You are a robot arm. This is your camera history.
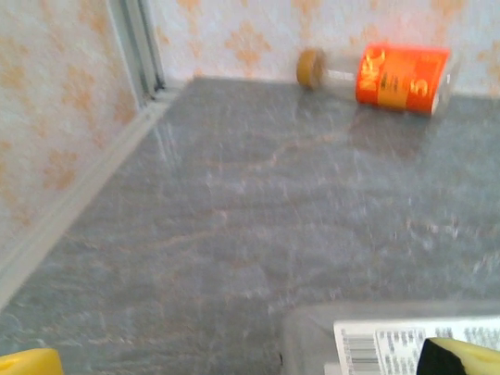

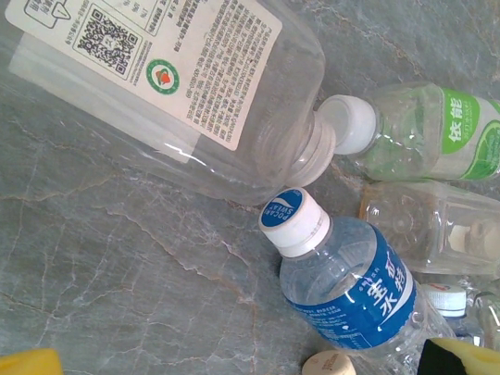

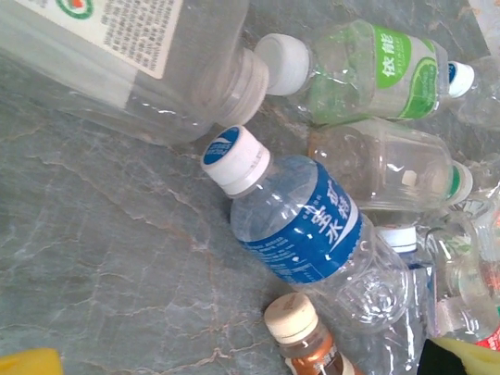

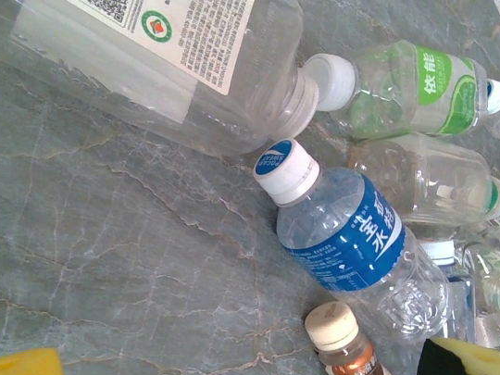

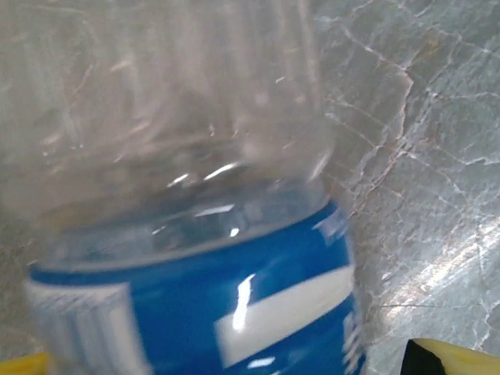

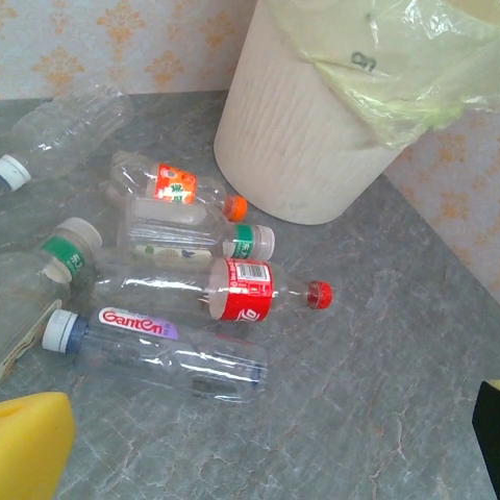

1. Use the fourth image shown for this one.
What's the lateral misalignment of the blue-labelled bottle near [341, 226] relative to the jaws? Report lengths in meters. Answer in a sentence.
The arm's lateral step to align the jaws with the blue-labelled bottle near [341, 226] is 0.052 meters to the right.
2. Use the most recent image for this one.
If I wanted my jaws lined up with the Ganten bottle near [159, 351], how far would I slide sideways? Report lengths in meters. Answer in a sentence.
With respect to the gripper tips, the lateral displacement of the Ganten bottle near [159, 351] is 0.088 meters to the left.
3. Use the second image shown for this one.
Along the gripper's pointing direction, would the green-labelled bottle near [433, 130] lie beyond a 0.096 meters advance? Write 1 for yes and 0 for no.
1
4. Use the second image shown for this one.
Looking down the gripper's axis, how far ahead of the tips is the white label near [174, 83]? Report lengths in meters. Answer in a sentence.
The remaining forward travel before the fingers are even with the white label near [174, 83] is 0.070 meters.
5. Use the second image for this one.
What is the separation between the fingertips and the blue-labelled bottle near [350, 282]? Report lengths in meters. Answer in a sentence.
Distance from the claw tips to the blue-labelled bottle near [350, 282] is estimated at 0.097 meters.
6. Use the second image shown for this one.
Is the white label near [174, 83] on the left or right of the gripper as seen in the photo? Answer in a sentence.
With respect to the fingers, the white label near [174, 83] is located on the left.
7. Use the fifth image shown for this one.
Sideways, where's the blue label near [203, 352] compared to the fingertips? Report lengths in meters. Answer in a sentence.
The left/right gap between the gripper fingers and the blue label near [203, 352] measures 0.007 meters to the left.
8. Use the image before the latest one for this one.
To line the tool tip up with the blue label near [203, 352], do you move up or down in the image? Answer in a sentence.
Judging by the wrist camera, the tool tip reaches alignment with the blue label near [203, 352] by moving up.
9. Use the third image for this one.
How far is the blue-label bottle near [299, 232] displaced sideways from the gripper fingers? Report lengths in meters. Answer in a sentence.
To line the gripper up with the blue-label bottle near [299, 232], it needs to move 0.030 meters to the right.
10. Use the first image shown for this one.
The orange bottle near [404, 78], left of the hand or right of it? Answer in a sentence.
The orange bottle near [404, 78] is positioned to the gripper's right.
